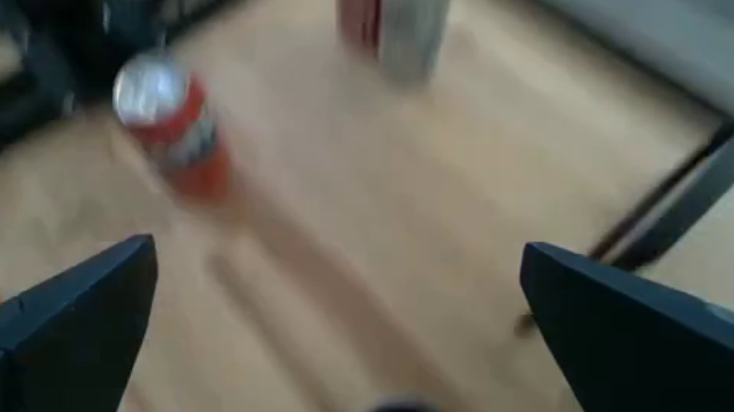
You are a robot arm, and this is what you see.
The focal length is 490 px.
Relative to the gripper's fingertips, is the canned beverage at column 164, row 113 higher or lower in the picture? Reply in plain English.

The canned beverage at column 164, row 113 is higher in the picture.

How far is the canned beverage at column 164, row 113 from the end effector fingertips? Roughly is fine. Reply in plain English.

The gap between the jaw tips and the canned beverage at column 164, row 113 is about 10 in.

